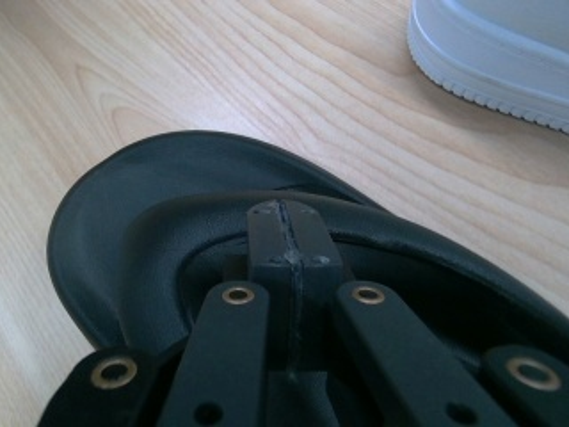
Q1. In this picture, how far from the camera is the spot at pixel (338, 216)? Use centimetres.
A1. 10.6cm

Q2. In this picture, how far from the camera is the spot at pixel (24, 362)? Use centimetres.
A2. 15.8cm

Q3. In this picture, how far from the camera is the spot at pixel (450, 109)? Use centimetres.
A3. 19.3cm

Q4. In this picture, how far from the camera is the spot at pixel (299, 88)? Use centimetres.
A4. 20.4cm

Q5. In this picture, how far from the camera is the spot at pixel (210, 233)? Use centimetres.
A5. 11.7cm

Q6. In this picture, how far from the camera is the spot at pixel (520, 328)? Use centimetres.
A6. 10.9cm

